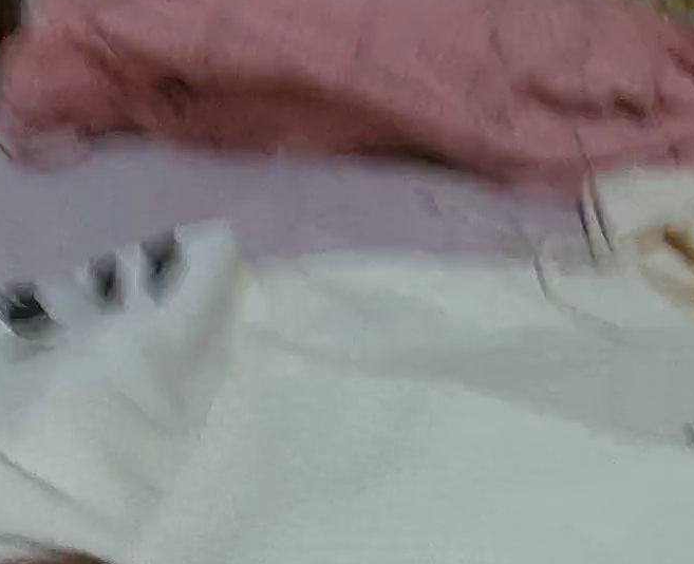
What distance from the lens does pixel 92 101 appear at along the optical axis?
536 millimetres

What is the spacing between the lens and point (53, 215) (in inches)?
15.61

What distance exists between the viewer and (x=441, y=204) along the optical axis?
0.48 meters

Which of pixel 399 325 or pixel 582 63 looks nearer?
pixel 399 325

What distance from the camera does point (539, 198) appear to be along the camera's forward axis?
549mm

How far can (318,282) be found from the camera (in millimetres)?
302

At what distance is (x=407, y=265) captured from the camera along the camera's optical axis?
12.81 inches

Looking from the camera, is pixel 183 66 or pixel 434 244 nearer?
pixel 434 244

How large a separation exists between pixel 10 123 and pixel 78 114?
0.209 ft

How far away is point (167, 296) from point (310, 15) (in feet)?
1.13

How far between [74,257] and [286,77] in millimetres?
250

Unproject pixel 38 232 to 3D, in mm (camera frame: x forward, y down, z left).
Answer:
(370, -38, 188)

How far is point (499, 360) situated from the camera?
0.27 m

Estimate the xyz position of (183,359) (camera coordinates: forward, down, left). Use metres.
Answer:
(0.213, 0.025, 0.055)

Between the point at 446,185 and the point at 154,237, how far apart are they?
262 millimetres

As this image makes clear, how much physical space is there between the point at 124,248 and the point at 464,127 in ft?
1.02

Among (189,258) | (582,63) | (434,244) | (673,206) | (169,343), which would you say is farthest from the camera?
(582,63)

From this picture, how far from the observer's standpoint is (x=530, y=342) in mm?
290

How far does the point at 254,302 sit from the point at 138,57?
0.33 m

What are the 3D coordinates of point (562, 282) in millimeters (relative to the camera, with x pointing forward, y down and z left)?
(345, -3, -118)

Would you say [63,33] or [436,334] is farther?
[63,33]

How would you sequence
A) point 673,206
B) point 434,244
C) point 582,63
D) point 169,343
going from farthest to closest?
point 582,63
point 673,206
point 434,244
point 169,343

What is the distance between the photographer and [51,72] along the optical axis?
503mm
